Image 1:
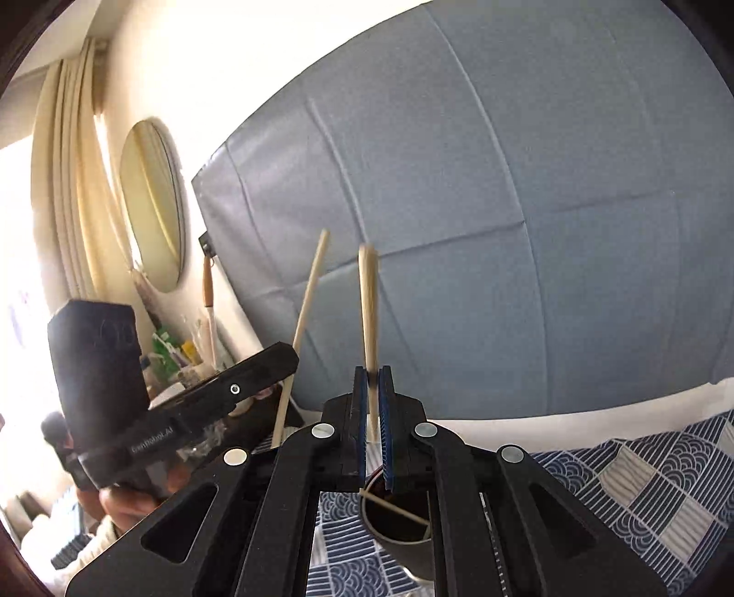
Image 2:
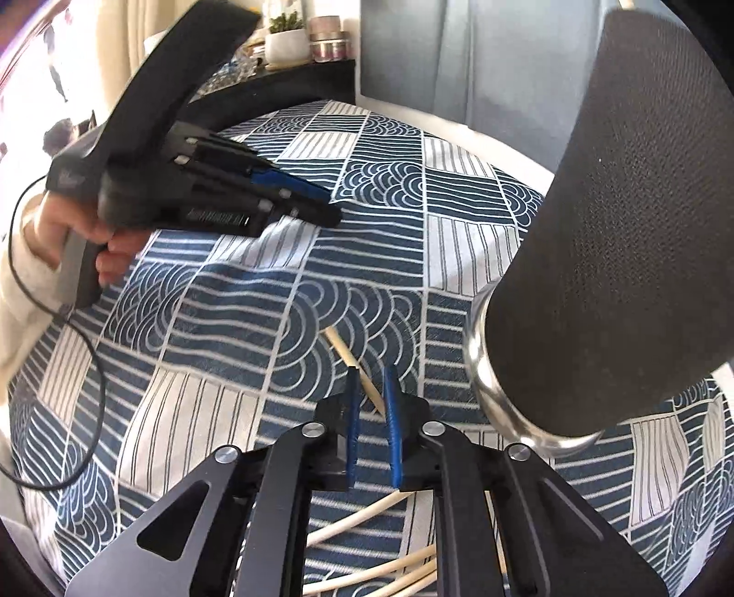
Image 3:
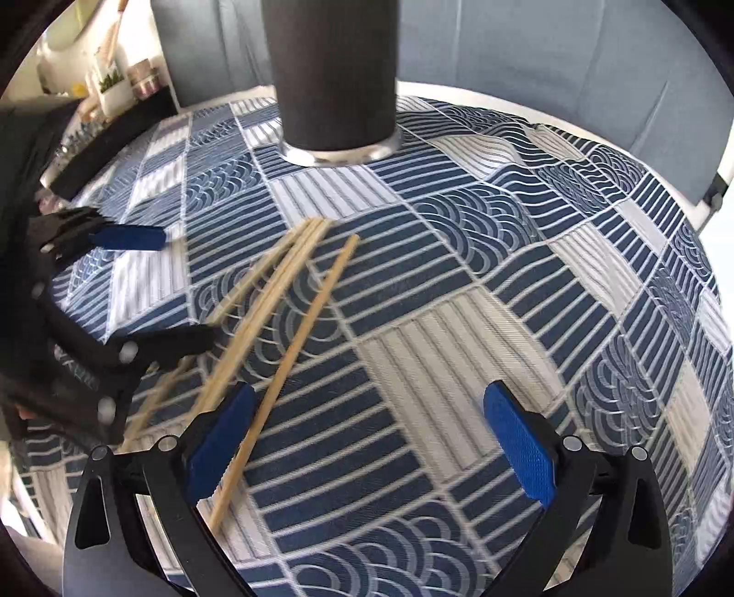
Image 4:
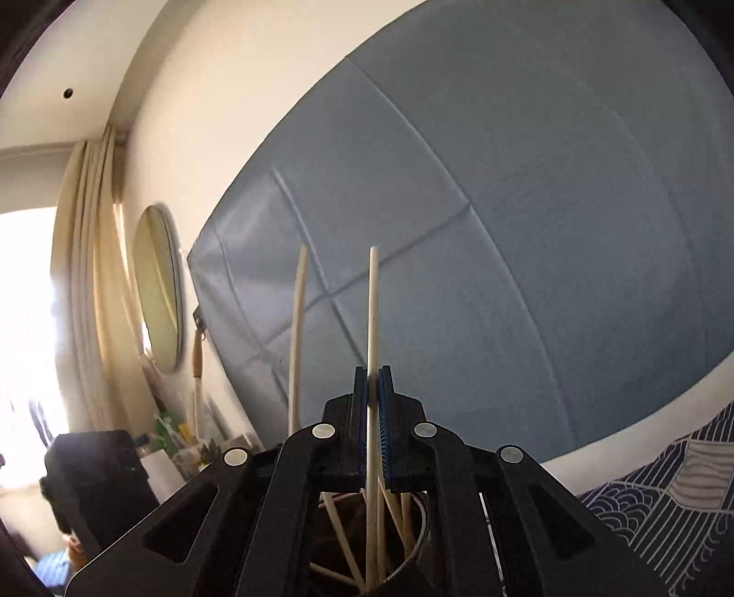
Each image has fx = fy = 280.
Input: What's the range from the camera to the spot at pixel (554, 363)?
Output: About 0.237 metres from the camera.
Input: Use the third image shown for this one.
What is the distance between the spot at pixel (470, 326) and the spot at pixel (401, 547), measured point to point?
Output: 0.106 metres or so.
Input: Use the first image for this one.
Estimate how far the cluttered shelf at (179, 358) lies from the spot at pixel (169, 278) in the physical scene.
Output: My estimate is 0.285 metres.
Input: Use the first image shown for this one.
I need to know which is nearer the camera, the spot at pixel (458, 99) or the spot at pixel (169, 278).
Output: The nearer one is the spot at pixel (458, 99).
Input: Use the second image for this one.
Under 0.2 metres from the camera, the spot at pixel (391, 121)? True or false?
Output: False.
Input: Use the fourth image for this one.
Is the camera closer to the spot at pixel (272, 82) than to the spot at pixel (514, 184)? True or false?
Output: False.
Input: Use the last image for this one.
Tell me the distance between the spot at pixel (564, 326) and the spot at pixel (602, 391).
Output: Just about 0.090 metres.
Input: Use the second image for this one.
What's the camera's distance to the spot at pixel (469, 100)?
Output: That's 0.284 metres.
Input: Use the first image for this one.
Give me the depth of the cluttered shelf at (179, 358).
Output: The depth is 0.819 metres.
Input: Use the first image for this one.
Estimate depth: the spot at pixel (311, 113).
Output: I'd estimate 0.325 metres.
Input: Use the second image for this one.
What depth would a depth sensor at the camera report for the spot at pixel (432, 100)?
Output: It's 0.329 metres away.
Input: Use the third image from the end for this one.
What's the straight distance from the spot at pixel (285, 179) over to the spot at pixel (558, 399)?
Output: 0.198 metres
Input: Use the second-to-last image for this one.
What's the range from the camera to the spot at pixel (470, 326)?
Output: Estimated at 0.131 metres.
